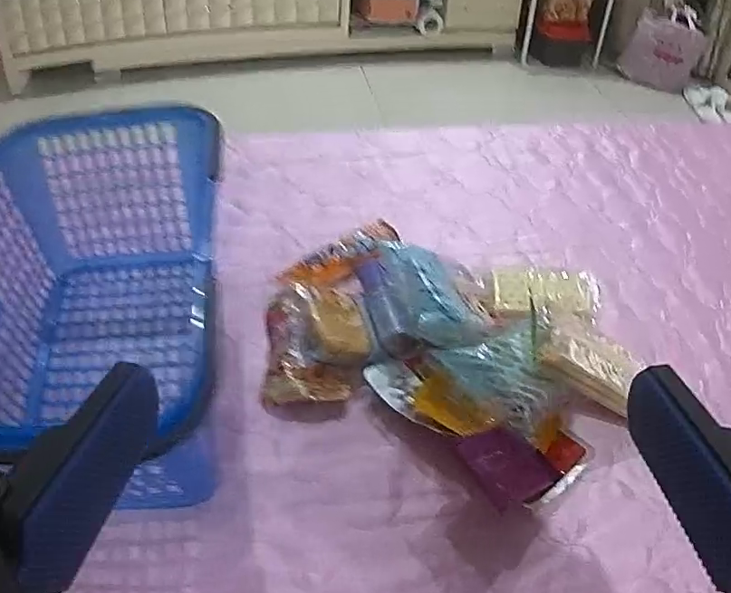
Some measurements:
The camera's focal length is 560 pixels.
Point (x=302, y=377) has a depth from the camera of 35.2 cm.
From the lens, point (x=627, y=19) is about 155.3 cm away.
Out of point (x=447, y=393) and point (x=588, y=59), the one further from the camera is point (x=588, y=59).
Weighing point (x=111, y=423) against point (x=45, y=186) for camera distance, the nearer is point (x=111, y=423).
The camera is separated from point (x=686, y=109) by 153.5 cm.
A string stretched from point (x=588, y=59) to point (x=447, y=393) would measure 172.5 cm.
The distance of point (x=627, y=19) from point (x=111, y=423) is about 196.7 cm.
